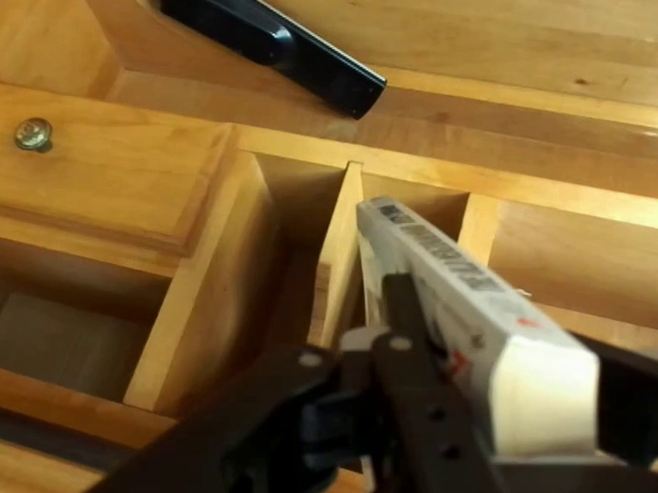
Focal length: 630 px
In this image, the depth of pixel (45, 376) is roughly 0.480 m.
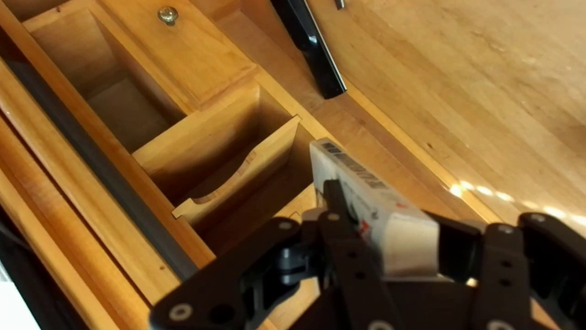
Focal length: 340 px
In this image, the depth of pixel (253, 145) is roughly 0.516 m.
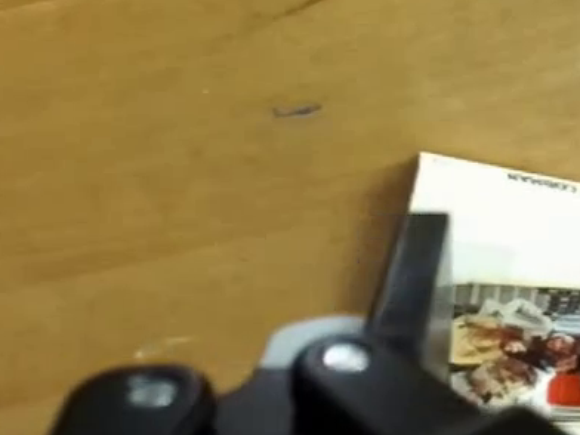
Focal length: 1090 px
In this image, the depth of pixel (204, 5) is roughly 0.327 m.
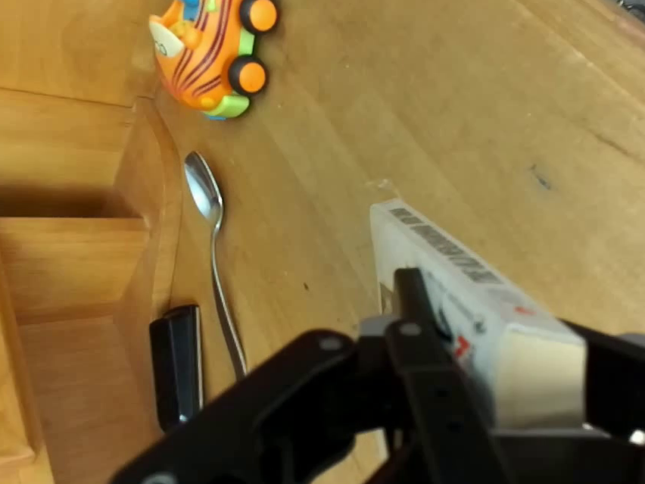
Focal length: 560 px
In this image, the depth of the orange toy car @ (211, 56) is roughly 0.396 m.
